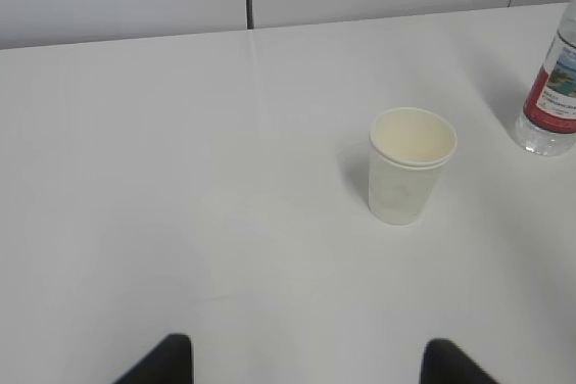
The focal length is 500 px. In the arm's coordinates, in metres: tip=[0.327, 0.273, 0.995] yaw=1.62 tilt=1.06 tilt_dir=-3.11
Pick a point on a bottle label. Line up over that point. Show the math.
Bottle label: at (569, 87)
Where the gripper would land: below the image
Offset right in the image: about 0.239 m
Offset up in the image: about 0.335 m
Image right, in the arm's axes = (cos(yaw), sin(yaw)) = (cos(1.62), sin(1.62)) = (-0.049, 0.999)
Image up, in the arm's axes = (-sin(yaw), cos(yaw)) = (-0.999, -0.049)
Move = offset right * image right + offset up * image up = 0.239 * (-0.049, 0.999) + 0.335 * (-0.999, -0.049) = (-0.346, 0.222) m
Target = tip + move = (0.327, 0.273) + (-0.346, 0.222) = (-0.019, 0.495) m
Distance to move = sqrt((-0.346)^2 + 0.222^2) = 0.411 m
Lined up to begin with (within 0.02 m)? 0.411 >= 0.02, so no
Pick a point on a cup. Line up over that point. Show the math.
Cup: at (412, 140)
Where the gripper would land: below the image
Offset right in the image: about 0.098 m
Offset up in the image: about 0.290 m
Image right, in the arm's axes = (cos(yaw), sin(yaw)) = (cos(1.62), sin(1.62)) = (-0.049, 0.999)
Image up, in the arm's axes = (-sin(yaw), cos(yaw)) = (-0.999, -0.049)
Move = offset right * image right + offset up * image up = 0.098 * (-0.049, 0.999) + 0.290 * (-0.999, -0.049) = (-0.295, 0.084) m
Target = tip + move = (0.327, 0.273) + (-0.295, 0.084) = (0.032, 0.357) m
Distance to move = sqrt((-0.295)^2 + 0.084^2) = 0.307 m
Lined up to begin with (within 0.02 m)? 0.307 >= 0.02, so no
